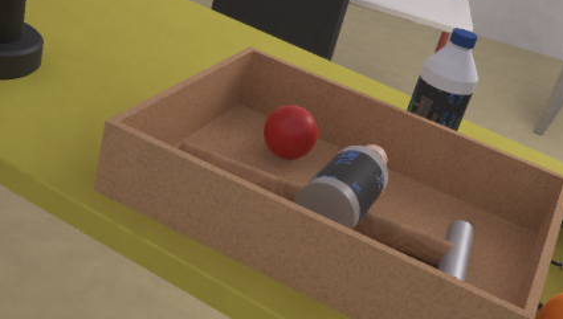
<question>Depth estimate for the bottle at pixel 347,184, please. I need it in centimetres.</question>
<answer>72.4 centimetres.</answer>
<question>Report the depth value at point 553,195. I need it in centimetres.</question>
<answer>88.9 centimetres.</answer>
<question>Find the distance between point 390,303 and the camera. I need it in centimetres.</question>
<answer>67.5 centimetres.</answer>
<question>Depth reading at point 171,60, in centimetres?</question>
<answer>108.1 centimetres.</answer>
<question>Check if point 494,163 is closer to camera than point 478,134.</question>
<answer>Yes.</answer>
